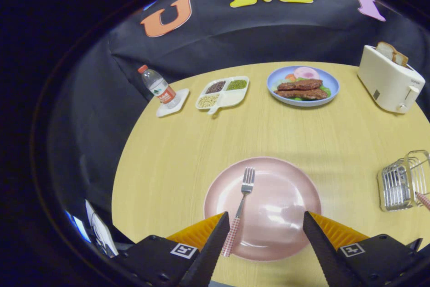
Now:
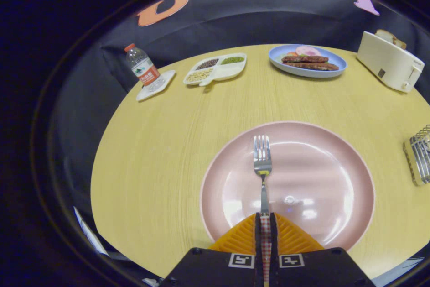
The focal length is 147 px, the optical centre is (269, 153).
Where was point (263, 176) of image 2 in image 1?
[244, 195]
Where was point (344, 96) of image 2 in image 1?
[328, 125]
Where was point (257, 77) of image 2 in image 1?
[255, 106]
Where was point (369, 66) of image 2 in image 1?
[366, 85]
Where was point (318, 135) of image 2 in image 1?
[289, 167]
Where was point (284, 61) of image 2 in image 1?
[278, 90]
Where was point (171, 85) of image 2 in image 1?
[185, 105]
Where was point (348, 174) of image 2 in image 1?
[308, 198]
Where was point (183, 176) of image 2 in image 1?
[195, 188]
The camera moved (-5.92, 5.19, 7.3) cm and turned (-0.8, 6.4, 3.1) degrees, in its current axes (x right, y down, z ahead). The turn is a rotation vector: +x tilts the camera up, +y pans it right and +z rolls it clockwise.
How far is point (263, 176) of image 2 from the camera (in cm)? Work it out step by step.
Match in image 1: (244, 195)
Lens distortion: too large to triangulate
Depth ~ 17.3 cm
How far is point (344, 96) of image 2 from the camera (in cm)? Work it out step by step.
Match in image 1: (328, 125)
Lens distortion: too large to triangulate
Depth ~ 25.9 cm
